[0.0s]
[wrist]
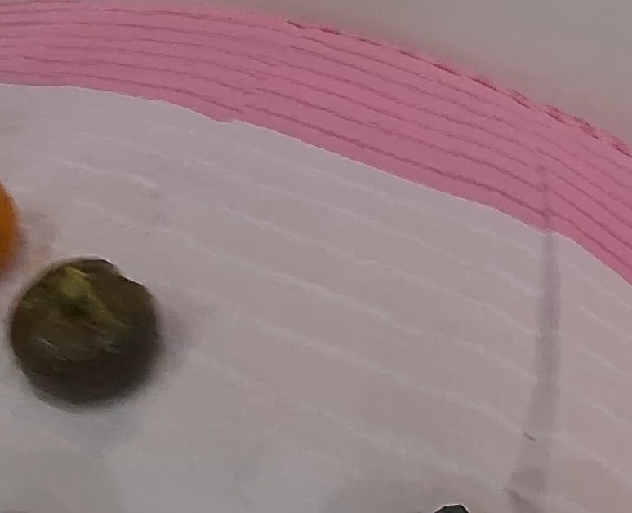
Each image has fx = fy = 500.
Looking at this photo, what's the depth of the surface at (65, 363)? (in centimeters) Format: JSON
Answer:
{"estimate_cm": 10.3}
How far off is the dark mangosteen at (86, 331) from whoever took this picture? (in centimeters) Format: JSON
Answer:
{"estimate_cm": 10.6}
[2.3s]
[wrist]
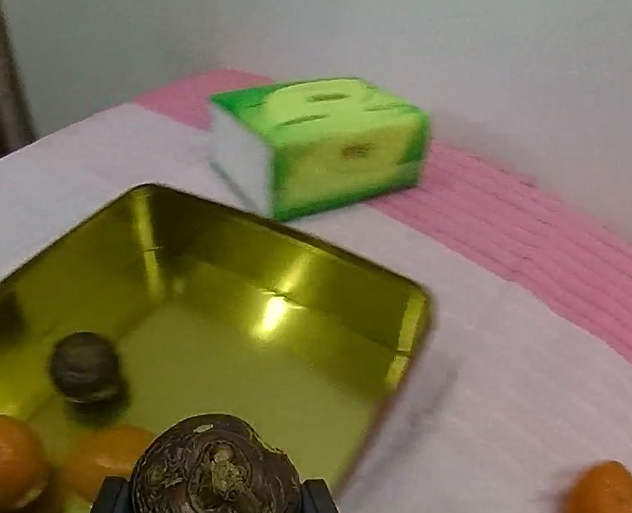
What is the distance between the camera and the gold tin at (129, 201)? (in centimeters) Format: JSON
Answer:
{"estimate_cm": 26.5}
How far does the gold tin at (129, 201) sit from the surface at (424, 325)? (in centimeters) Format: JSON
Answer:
{"estimate_cm": 16.9}
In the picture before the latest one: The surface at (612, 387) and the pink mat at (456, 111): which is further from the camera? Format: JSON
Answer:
{"estimate": "pink mat at (456, 111)"}
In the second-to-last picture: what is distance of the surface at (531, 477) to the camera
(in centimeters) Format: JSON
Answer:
{"estimate_cm": 12.3}
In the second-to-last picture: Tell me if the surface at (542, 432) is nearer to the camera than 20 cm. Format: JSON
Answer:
{"estimate": true}
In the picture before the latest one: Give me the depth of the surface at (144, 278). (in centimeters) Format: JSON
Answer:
{"estimate_cm": 14.7}
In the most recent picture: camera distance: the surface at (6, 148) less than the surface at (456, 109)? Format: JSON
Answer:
{"estimate": false}
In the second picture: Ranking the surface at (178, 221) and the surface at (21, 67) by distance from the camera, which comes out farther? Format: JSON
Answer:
{"estimate": "surface at (21, 67)"}
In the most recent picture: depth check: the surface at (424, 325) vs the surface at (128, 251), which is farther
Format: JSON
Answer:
{"estimate": "surface at (128, 251)"}
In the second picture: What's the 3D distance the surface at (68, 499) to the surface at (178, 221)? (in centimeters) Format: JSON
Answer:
{"estimate_cm": 16.3}
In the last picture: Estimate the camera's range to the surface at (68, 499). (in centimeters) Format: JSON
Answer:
{"estimate_cm": 17.2}
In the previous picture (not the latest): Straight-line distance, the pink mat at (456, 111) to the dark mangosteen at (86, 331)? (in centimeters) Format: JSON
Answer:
{"estimate_cm": 22.5}
